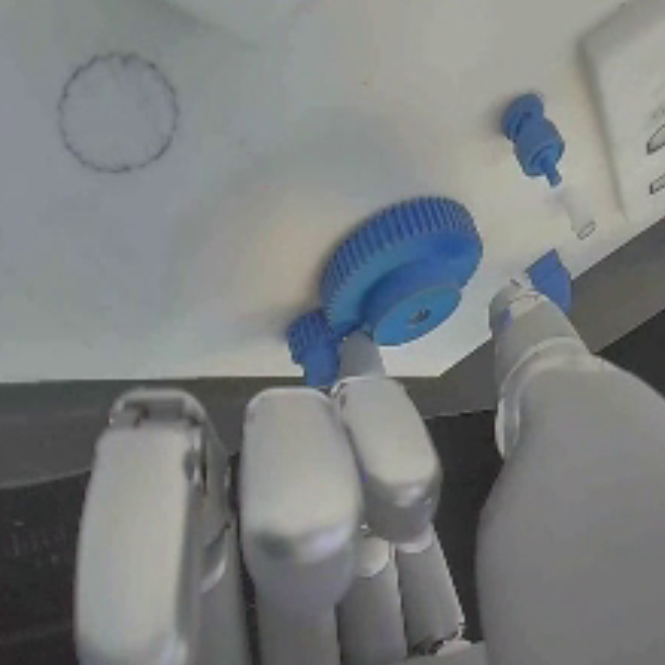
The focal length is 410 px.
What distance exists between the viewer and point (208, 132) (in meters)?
0.090

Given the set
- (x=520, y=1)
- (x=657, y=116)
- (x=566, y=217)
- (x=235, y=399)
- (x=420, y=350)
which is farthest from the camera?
(x=420, y=350)

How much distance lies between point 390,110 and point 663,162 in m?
0.124

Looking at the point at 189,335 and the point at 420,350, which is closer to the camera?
the point at 189,335

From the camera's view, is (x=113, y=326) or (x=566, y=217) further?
(x=566, y=217)

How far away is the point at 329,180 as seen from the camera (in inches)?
4.51

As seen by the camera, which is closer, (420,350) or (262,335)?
(262,335)

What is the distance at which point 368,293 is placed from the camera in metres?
0.145

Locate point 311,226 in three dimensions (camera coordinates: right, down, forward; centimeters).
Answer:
(-0.7, -2.6, 12.8)

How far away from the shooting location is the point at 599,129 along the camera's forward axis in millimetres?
117

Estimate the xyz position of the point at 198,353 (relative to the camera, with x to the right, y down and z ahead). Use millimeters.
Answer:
(-53, 5, 162)

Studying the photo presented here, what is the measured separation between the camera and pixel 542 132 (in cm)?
10.1

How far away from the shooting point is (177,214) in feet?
0.345

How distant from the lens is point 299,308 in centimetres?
16.4

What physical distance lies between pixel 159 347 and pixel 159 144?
2.93 inches

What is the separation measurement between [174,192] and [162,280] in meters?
0.030

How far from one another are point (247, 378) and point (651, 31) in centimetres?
18.9

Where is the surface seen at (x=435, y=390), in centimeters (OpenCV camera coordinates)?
(9.3, 4.1, 36.2)

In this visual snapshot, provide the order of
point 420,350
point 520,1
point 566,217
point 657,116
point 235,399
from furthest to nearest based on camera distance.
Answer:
point 420,350, point 235,399, point 566,217, point 657,116, point 520,1

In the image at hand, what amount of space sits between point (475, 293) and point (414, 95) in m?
0.130

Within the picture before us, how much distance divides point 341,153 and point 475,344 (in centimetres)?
21.8

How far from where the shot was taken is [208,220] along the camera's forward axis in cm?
11.1

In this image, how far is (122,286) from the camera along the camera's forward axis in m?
0.117
